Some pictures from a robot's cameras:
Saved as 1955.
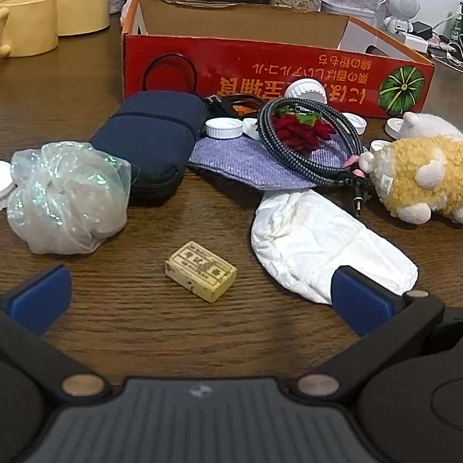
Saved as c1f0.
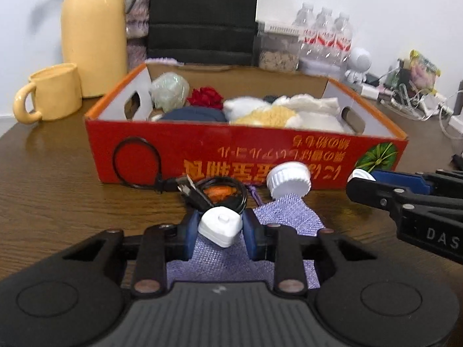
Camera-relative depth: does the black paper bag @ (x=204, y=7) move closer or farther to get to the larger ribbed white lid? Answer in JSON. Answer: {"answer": "closer"}
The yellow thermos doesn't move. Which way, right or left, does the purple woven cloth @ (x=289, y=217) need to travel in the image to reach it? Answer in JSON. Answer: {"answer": "left"}
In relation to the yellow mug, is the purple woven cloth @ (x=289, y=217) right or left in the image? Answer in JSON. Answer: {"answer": "right"}
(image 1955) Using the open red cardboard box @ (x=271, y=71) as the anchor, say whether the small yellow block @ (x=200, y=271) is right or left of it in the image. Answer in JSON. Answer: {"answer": "left"}
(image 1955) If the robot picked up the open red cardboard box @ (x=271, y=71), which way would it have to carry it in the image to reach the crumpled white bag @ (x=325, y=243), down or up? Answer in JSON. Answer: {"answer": "down"}
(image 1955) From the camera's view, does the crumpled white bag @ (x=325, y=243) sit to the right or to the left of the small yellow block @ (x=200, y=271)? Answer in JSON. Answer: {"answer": "right"}
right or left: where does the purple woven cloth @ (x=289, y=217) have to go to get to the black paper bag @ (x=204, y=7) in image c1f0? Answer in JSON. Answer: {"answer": "left"}
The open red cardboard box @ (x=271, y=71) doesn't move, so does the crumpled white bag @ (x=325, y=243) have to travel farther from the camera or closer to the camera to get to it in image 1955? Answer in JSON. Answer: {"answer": "farther"}
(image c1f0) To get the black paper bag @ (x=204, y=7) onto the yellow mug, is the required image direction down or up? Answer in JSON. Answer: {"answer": "down"}
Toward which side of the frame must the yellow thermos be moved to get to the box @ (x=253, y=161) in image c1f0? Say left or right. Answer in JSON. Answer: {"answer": "right"}
